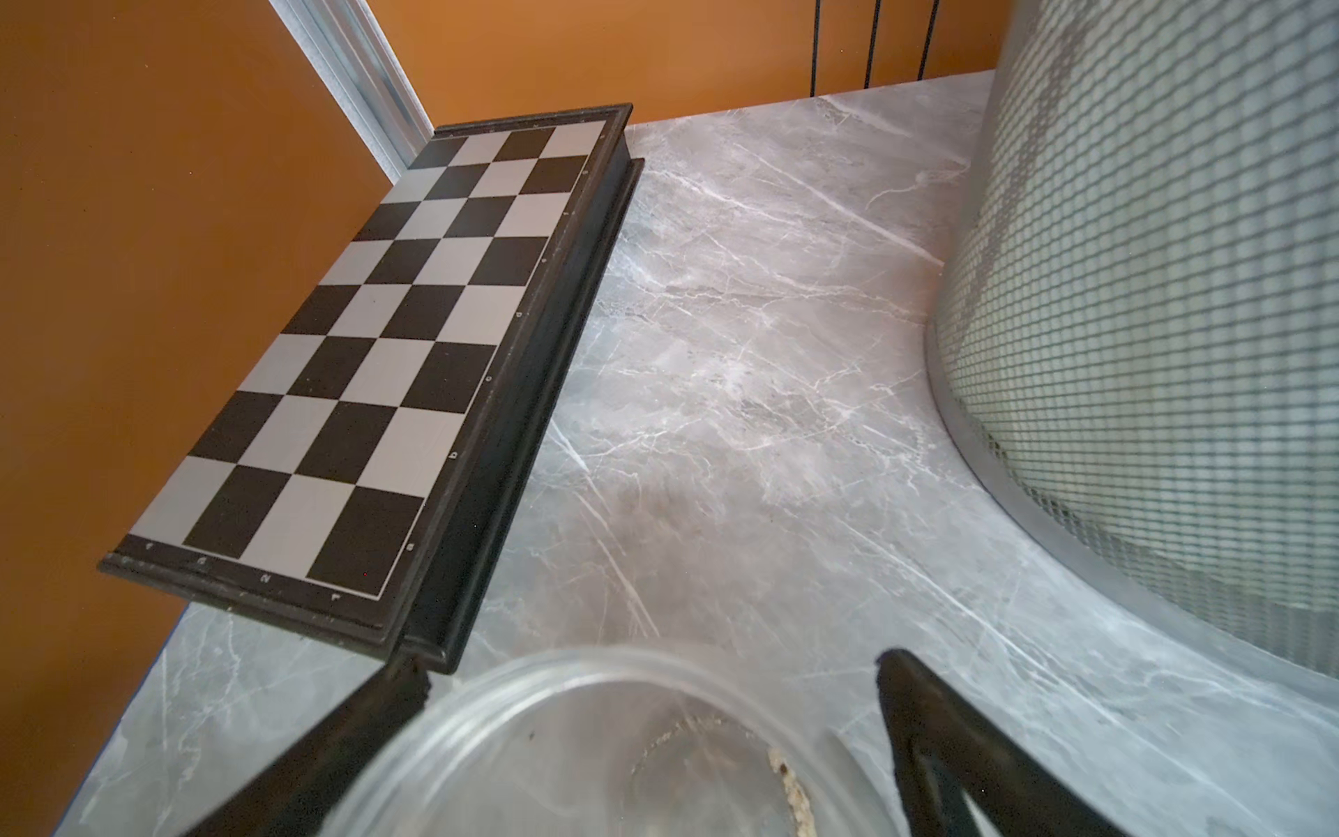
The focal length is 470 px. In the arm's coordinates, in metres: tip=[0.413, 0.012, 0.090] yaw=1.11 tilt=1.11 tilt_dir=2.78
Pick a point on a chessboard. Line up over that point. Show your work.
Chessboard: pixel (332, 510)
Spot straight below the gripper: (699, 714)
Offset right in the picture ≈ -0.140 m
Offset up in the picture ≈ 0.066 m
Picture right, in the arm's axes = (cos(yaw), sin(yaw)) = (cos(1.11), sin(1.11)) = (0.445, 0.896)
Picture up, in the arm's axes = (-sin(yaw), cos(yaw)) = (-0.896, 0.445)
Move = offset right · picture right + offset up · picture up = -0.140 · (0.445, 0.896) + 0.066 · (-0.896, 0.445) = (-0.121, -0.096) m
Target = tip + move = (0.413, 0.012) + (-0.121, -0.096) = (0.292, -0.084) m
Distance to move = √((-0.121)² + (-0.096)²) = 0.154 m
Already lined up (within 0.02 m)? 0.154 ≥ 0.02, so no
